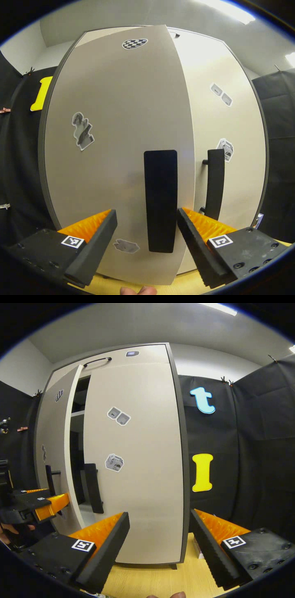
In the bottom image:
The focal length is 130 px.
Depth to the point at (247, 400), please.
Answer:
29.4 in, roughly.
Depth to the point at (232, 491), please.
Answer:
32.1 in, roughly.
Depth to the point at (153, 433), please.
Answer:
12.0 in, roughly.
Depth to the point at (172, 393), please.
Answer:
12.2 in, roughly.
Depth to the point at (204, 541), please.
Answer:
3.0 in, roughly.
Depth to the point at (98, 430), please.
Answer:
12.3 in, roughly.
